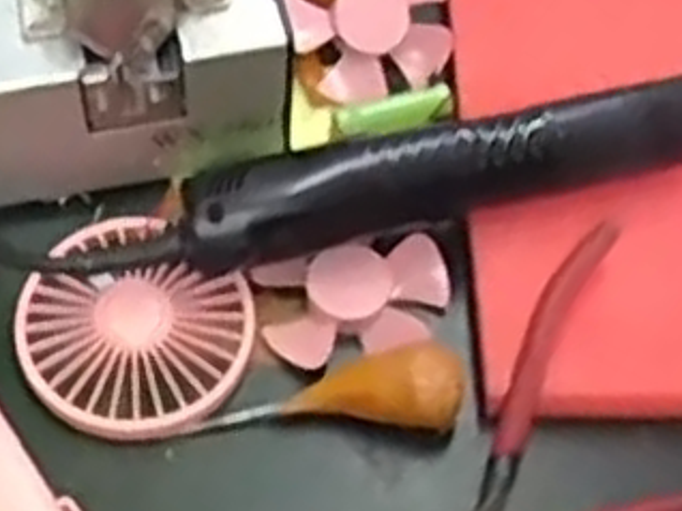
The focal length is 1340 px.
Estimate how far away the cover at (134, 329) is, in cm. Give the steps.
Endpoints: (11, 329), (257, 329)
Actual size ≈ 9.2 cm
Apparent size = 257 - 11 = 246 px
Distance = focal length · actual size / apparent size = 1340 · 9.2 / 246 = 50.1 cm
